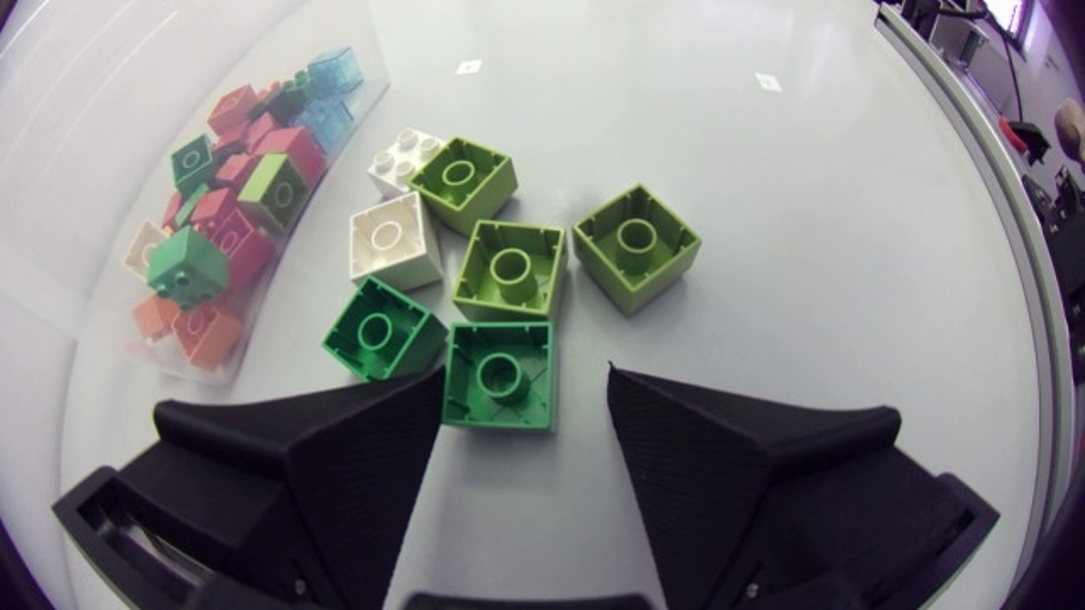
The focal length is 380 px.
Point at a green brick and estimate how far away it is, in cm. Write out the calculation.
Location: (465, 183)
Edge pixels: (434, 213), (498, 153)
Apparent size = √((498 − 434)² + (213 − 153)²) = 88 px
Real size ≈ 3.5 cm
Distance from the camera = focal length × real size / apparent size = 380 × 3.5 / 88 = 15.1 cm
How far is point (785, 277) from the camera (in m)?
0.128
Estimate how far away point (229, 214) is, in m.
0.132
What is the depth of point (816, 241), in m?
0.133
